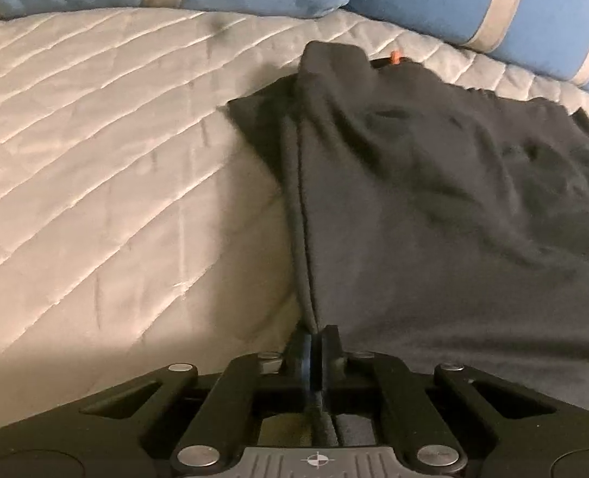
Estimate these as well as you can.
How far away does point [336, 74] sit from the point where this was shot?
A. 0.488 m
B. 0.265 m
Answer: B.
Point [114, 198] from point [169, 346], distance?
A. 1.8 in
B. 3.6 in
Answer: B.
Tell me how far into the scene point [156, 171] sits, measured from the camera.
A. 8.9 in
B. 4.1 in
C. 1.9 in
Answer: A.
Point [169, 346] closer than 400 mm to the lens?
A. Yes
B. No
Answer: A.
